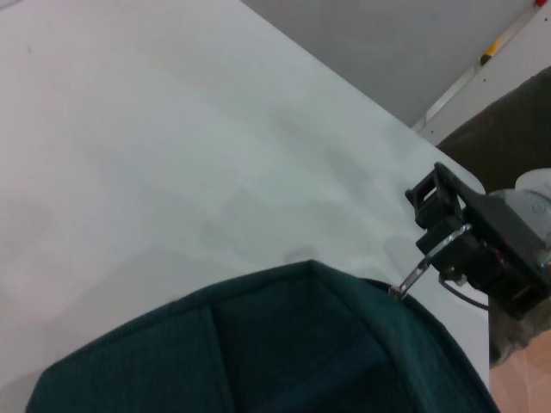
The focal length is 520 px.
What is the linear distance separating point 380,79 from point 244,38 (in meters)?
1.020

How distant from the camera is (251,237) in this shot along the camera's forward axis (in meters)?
0.475

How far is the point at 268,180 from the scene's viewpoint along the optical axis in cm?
53.2

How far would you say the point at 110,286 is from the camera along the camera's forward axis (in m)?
0.376

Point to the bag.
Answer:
[284,345]

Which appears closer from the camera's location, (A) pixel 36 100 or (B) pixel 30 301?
(B) pixel 30 301

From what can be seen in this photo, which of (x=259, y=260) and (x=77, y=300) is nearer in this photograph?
(x=77, y=300)

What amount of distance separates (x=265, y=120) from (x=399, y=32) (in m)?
1.039

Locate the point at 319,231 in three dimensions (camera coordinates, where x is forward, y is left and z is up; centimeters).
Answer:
(52.8, -5.0, -2.3)

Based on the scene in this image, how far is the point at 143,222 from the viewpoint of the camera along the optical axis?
16.63 inches

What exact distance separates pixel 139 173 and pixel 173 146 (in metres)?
0.052

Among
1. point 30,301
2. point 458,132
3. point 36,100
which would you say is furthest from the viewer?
point 458,132

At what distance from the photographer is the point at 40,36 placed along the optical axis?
0.480 metres

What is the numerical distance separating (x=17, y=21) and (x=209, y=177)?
0.720 ft

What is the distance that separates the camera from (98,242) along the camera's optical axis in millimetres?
391

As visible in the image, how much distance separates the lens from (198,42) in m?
0.603

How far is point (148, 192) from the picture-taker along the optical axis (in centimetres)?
44.3

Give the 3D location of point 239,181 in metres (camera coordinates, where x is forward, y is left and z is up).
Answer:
(0.509, 0.030, 0.027)
